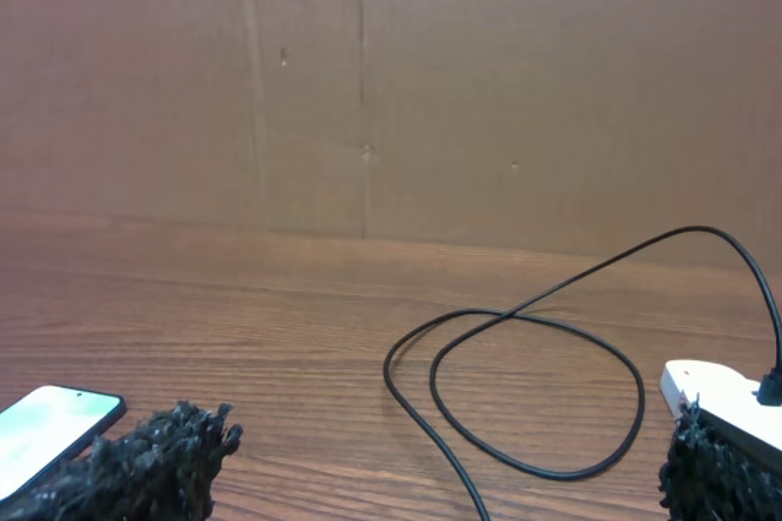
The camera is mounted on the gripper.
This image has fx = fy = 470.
* **lateral correction for the white adapter block at [692, 374]:** right
